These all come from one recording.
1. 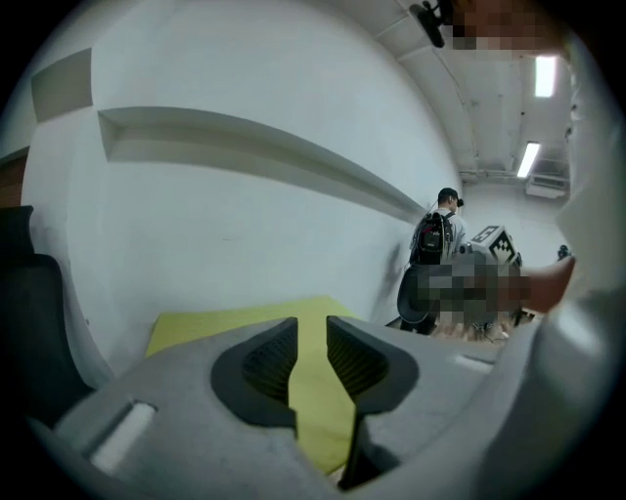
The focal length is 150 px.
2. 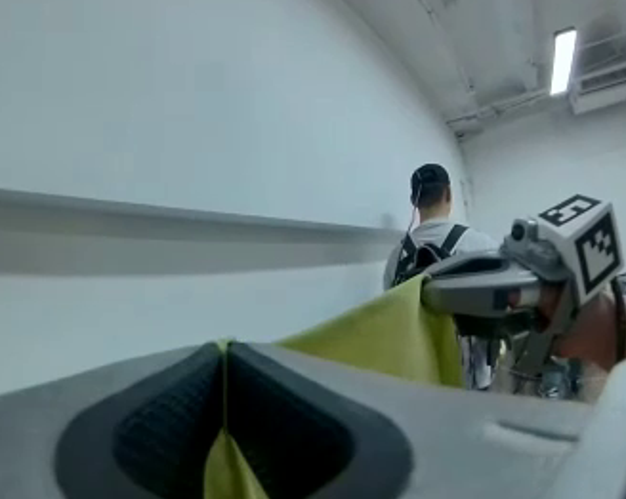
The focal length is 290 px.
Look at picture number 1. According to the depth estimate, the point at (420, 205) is 114.7 cm from the camera.
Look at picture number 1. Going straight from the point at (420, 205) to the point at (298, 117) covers 124.9 cm.
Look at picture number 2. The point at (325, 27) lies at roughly 126.7 cm from the camera.
